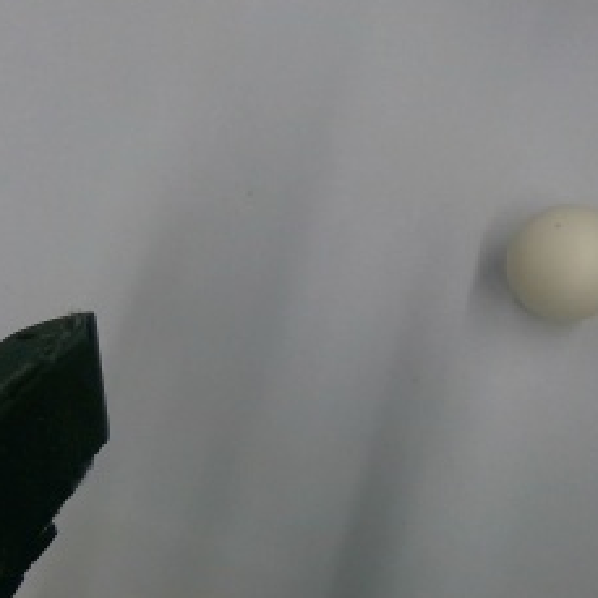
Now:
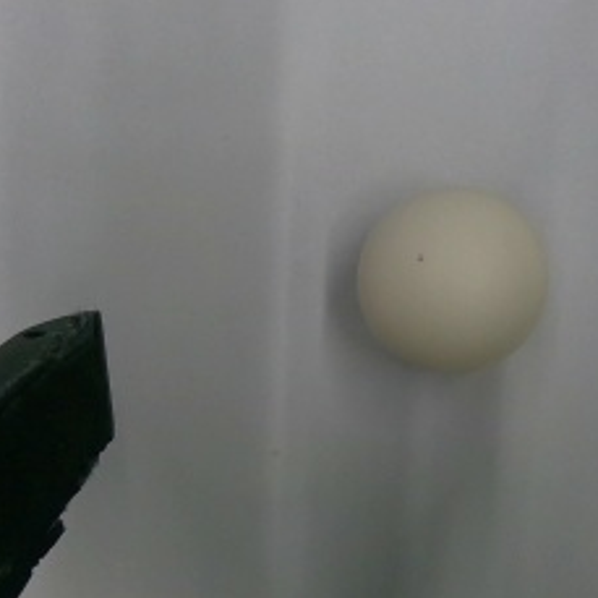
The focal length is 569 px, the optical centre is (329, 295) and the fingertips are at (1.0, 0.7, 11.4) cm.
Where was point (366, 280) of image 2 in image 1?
[512, 263]
